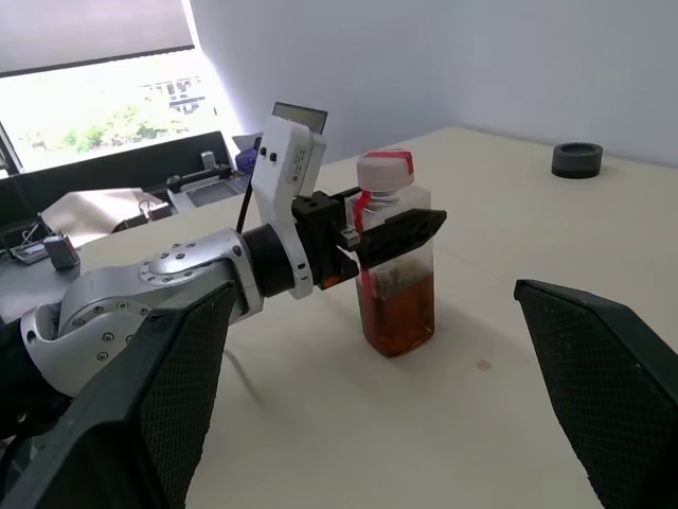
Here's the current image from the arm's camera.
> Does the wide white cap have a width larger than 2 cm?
Yes.
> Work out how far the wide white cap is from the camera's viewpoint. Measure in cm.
Looks like 25.8 cm.
